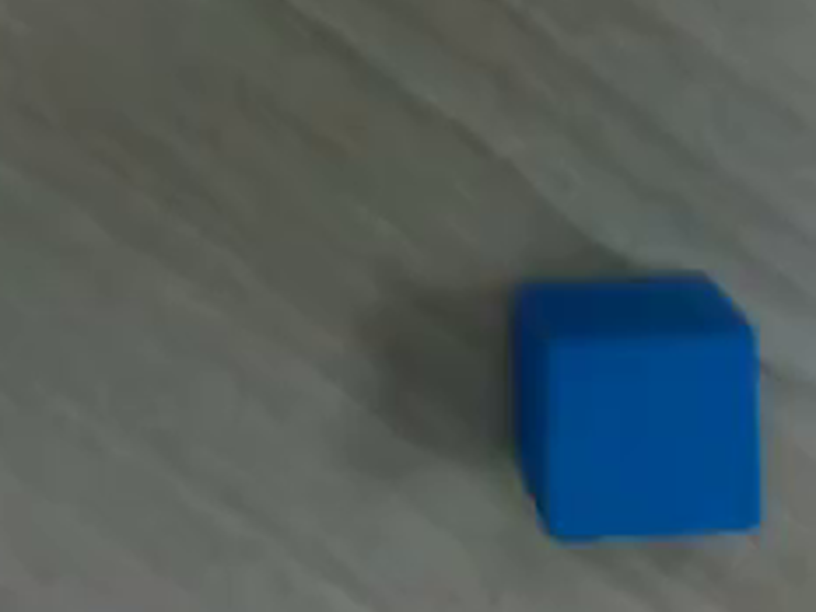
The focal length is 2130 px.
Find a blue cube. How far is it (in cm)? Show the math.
Pixel: (632, 372)
Opposite edges: (632, 282), (642, 537)
Size in pixels = √((642 − 632)² + (537 − 282)²) = 255 px
Actual size ≈ 3.2 cm
Distance from the camera = focal length × actual size / size in pixels = 2130 × 3.2 / 255 = 26.7 cm
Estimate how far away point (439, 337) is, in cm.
27.7
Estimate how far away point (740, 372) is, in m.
0.251
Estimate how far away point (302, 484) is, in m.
0.280
